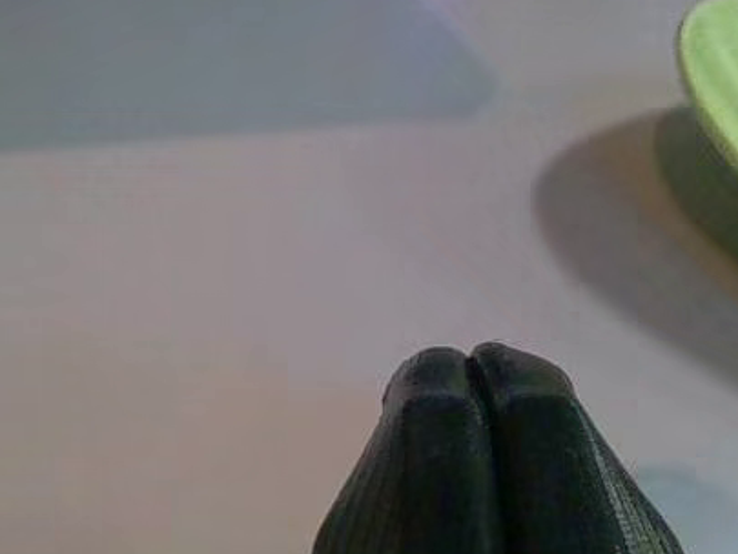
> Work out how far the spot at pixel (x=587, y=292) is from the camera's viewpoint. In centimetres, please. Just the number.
16.2
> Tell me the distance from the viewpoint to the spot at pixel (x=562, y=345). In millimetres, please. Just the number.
149
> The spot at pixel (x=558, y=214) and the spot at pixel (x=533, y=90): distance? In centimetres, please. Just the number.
7.7
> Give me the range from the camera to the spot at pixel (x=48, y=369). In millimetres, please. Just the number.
140
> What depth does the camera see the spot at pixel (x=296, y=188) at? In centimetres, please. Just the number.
19.5
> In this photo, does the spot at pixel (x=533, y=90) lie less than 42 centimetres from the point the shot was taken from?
Yes.
